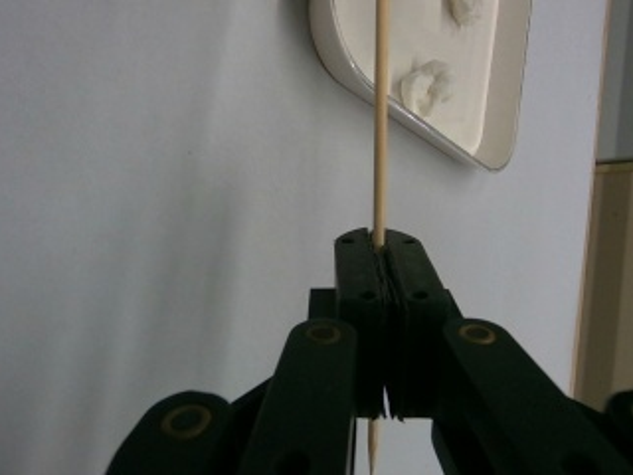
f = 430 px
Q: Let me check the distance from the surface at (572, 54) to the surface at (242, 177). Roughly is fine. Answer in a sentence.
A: I'd say 355 mm.
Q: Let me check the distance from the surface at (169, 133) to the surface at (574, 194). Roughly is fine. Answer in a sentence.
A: I'd say 368 mm.
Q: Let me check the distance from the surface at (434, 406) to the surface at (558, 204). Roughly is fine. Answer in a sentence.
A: I'd say 326 mm.
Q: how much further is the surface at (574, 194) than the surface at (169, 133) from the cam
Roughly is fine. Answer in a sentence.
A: It's 250 mm farther away.
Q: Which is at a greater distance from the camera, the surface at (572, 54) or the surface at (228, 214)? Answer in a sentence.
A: That would be the surface at (572, 54).
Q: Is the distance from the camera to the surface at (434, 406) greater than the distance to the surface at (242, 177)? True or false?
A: False
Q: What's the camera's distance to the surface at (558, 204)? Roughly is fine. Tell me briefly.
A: Estimated at 342 mm.
